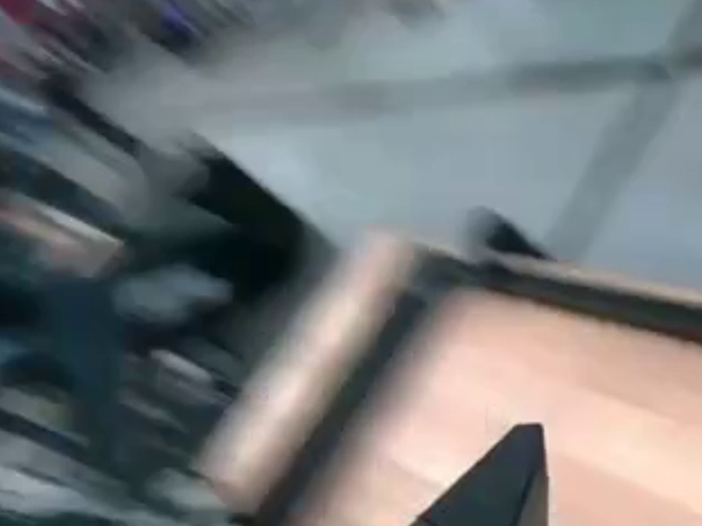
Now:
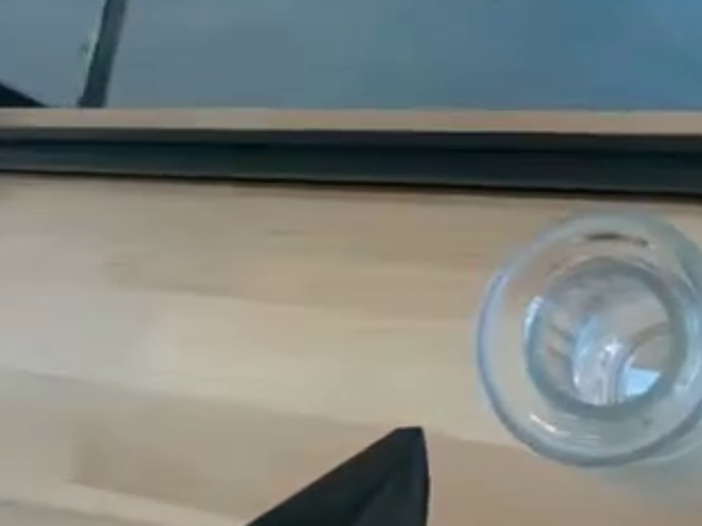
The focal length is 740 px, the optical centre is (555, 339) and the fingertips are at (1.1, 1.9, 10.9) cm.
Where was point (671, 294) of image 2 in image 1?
out of view
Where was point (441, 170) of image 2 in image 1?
out of view
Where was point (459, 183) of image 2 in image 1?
out of view
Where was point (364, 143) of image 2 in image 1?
out of view
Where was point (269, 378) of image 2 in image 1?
[660, 470]
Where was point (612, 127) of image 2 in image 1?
out of view
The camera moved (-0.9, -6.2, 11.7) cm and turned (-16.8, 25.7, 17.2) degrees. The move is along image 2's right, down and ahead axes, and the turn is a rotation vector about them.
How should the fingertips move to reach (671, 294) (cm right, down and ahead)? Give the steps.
In image 1: out of view, so can't triangulate
Estimated depth: about 14.6 cm
Right of the camera = (x - centre x) * depth / focal length = (671 - 555) * 14.6 / 740 = 2.3 cm
Down from the camera = (y - centre y) * depth / focal length = (294 - 339) * 14.6 / 740 = -0.9 cm
From the fingertips = (right, down, depth) - fingertips = (2.3, -0.9, 14.6) - (1.1, 1.9, 10.9) = (1.2, -2.8, 3.7) cm
Between the fingers? no
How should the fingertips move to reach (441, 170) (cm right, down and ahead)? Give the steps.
In image 1: out of view, so can't triangulate
Estimated depth: about 30.6 cm
Right of the camera = (x - centre x) * depth / focal length = (441 - 555) * 30.6 / 740 = -4.7 cm
Down from the camera = (y - centre y) * depth / focal length = (170 - 339) * 30.6 / 740 = -7.0 cm
From the fingertips = (right, down, depth) - fingertips = (-4.7, -7.0, 30.6) - (1.1, 1.9, 10.9) = (-5.8, -8.9, 19.7) cm
Between the fingers? no
